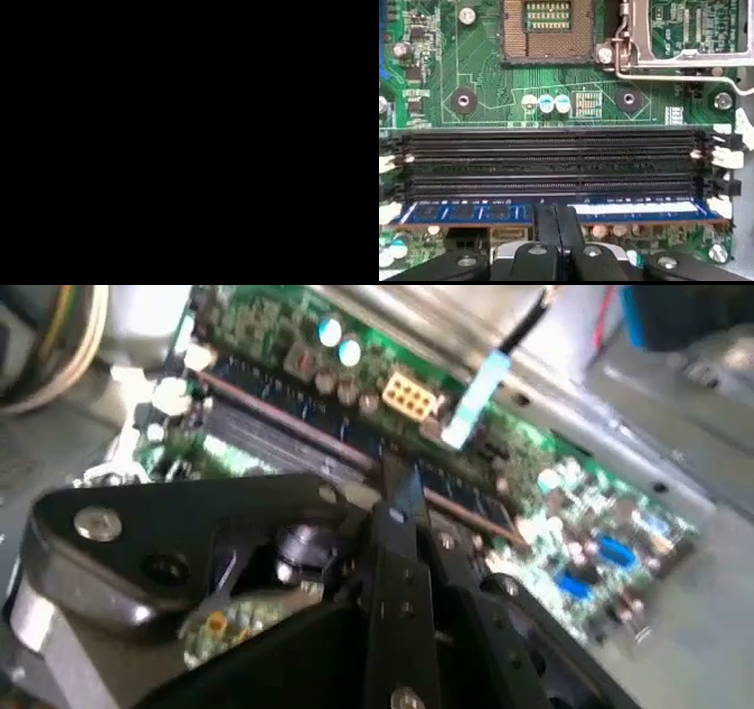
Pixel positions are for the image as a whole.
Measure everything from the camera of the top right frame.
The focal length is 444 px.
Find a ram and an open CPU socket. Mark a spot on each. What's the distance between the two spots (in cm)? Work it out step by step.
Ram: pixel (646, 209), depth ≈ 19.0 cm
Open CPU socket: pixel (547, 16), depth ≈ 19.8 cm
Difference across the image ≈ 9.5 cm
Depth difference = 19.8 - 19.0 = 0.8 cm
Distance = √(difference across the image² + depth difference²) = √(9.5² + 0.8²) = 9.5 cm
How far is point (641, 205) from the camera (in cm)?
19.2
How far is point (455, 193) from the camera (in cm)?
20.0
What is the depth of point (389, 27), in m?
0.20
